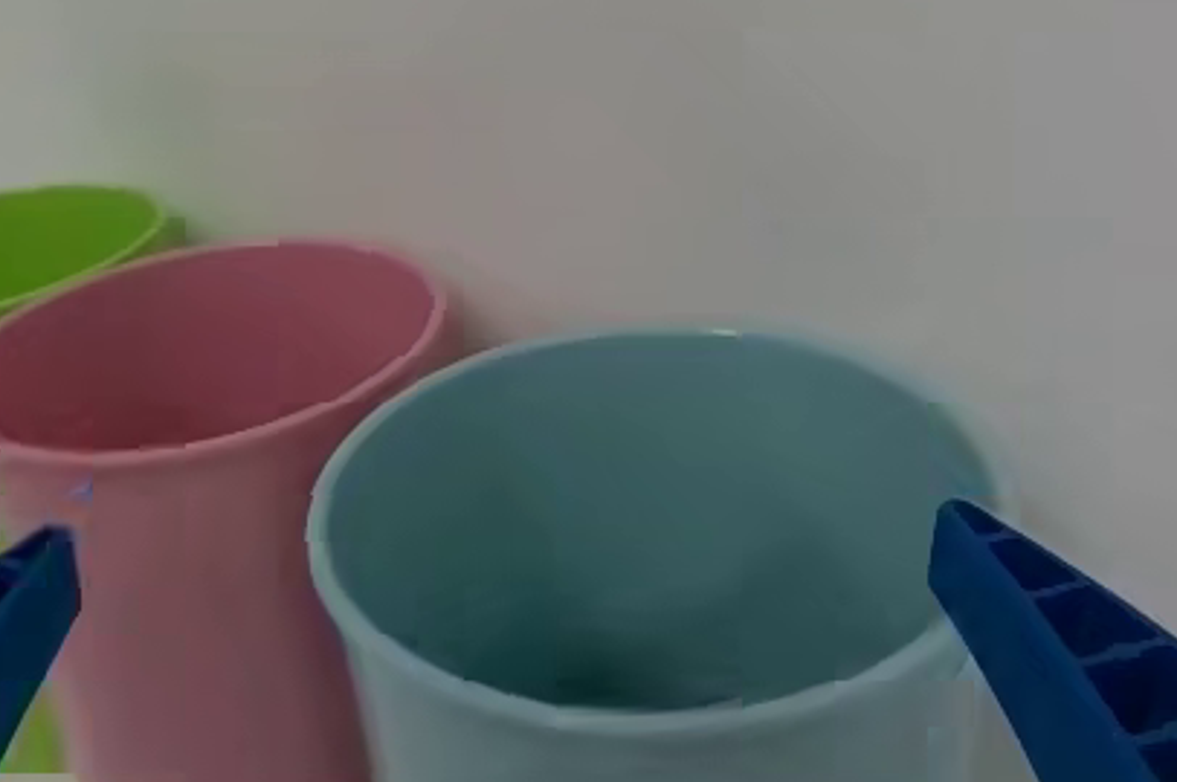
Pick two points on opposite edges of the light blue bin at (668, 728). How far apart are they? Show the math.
Physical size ≈ 12.9 cm
Edge pixels: (372, 738), (963, 738)
Size in the image = 963 - 372 = 591 px
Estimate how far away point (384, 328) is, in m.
0.429
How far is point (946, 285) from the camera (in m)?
0.318
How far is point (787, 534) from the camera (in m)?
0.346
